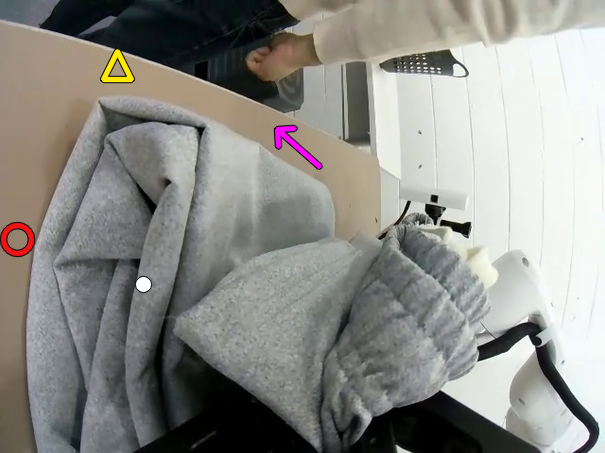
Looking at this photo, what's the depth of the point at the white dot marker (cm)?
11.2 cm
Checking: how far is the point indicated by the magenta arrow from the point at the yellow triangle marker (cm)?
15.9 cm
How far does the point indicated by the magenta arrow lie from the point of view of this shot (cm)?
26.8 cm
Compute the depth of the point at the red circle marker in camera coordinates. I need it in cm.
8.6 cm
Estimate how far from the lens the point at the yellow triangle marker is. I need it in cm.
12.0 cm
